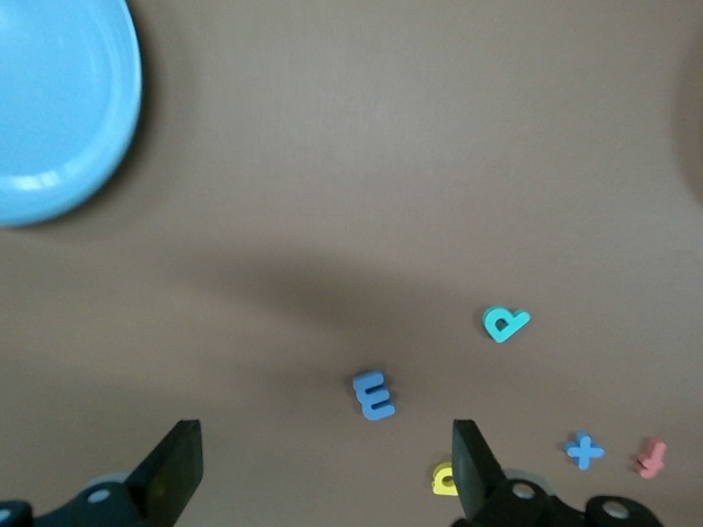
<question>Please tell me the depth of the spot at pixel (x=438, y=41) as seen from the camera.
Options: 28 cm | 14 cm</question>
<answer>28 cm</answer>
<question>Which has more distance from the camera: the spot at pixel (x=536, y=176) or the spot at pixel (x=628, y=511)?
Options: the spot at pixel (x=628, y=511) | the spot at pixel (x=536, y=176)</question>
<answer>the spot at pixel (x=536, y=176)</answer>
<question>What's the depth to the spot at pixel (x=238, y=392)?
Options: 50 cm | 116 cm | 32 cm | 76 cm</question>
<answer>32 cm</answer>
<question>The spot at pixel (x=610, y=124) further away than the spot at pixel (x=455, y=512)?
Options: Yes | No</question>
<answer>No</answer>
<question>Checking: how far is the spot at pixel (x=100, y=215) from my camera right now?
Options: 56 cm | 108 cm | 29 cm</question>
<answer>29 cm</answer>
<question>distance the spot at pixel (x=610, y=124) and the spot at pixel (x=628, y=511)
Options: 28 cm | 14 cm</question>
<answer>28 cm</answer>
